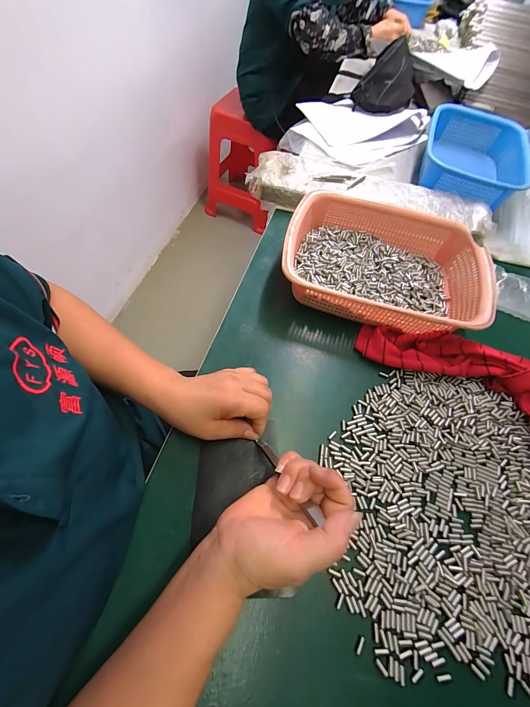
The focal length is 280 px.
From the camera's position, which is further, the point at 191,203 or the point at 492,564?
the point at 191,203

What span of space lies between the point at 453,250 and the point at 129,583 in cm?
62.3

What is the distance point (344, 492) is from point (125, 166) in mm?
1211

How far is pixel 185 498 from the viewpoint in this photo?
0.314 m

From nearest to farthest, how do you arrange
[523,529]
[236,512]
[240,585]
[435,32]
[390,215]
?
[240,585]
[236,512]
[523,529]
[390,215]
[435,32]

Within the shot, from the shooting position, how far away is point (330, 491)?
23.7 cm

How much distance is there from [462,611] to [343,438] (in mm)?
193

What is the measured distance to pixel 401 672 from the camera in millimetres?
254

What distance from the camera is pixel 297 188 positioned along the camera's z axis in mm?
526

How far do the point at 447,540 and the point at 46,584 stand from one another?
365 millimetres

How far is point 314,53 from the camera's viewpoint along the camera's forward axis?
905 millimetres

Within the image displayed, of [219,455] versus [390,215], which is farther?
[390,215]

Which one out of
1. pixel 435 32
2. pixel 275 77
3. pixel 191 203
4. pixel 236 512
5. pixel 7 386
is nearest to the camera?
pixel 7 386

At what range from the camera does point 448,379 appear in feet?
1.319

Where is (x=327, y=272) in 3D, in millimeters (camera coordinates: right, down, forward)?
(96, -124, 434)

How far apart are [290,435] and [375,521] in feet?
0.422

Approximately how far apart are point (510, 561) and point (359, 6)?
171.1 centimetres

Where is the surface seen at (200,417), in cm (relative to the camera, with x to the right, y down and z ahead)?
(-6.8, 6.8, 29.8)

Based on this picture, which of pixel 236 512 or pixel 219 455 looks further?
pixel 219 455

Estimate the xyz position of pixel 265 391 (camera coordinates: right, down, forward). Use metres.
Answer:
(0.000, 0.045, 0.331)

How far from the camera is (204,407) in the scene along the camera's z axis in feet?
0.973

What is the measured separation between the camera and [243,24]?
109.4 cm

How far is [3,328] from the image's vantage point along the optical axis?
0.199 metres
